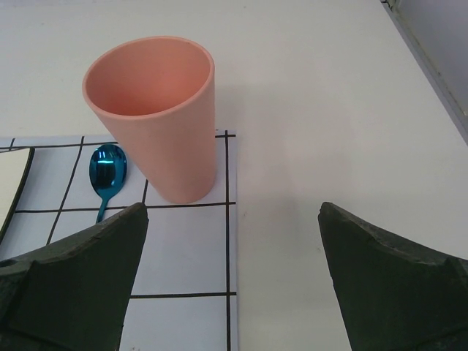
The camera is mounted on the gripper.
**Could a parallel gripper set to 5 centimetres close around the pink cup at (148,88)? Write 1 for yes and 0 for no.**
0

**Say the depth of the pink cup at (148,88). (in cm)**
It's about 23.2 centimetres away.

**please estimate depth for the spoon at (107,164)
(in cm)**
It's roughly 27.9 centimetres from the lens.

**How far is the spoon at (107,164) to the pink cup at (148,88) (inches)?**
Looks like 3.7 inches.

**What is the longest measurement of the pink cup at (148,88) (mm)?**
Around 114 millimetres, longest side.

